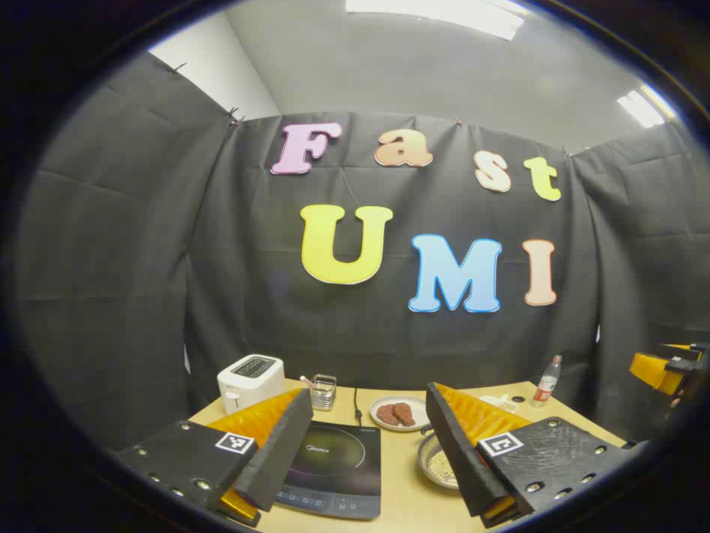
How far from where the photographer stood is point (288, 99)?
64.60 inches

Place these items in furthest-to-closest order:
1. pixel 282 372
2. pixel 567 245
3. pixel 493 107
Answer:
pixel 493 107 → pixel 567 245 → pixel 282 372

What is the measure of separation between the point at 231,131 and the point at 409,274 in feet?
4.011

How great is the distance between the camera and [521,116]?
3.959 ft

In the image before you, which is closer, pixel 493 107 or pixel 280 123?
pixel 280 123

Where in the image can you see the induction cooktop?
(335, 467)

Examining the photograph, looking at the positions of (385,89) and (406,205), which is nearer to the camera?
(406,205)

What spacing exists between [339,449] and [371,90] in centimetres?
237.1

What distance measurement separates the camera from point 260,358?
0.676 meters

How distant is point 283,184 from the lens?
962mm

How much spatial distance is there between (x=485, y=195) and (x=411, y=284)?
1.890 ft

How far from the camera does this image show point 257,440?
0.075m

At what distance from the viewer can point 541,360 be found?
0.837 meters

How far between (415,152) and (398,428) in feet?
3.969

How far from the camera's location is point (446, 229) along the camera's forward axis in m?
0.917

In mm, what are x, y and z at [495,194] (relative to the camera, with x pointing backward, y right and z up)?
(-922, 638, 383)

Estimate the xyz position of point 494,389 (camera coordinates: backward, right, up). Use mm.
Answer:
(-786, 599, -607)

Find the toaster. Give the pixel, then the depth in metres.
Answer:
(250, 382), 0.514 metres

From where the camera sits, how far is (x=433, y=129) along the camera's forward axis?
0.966m
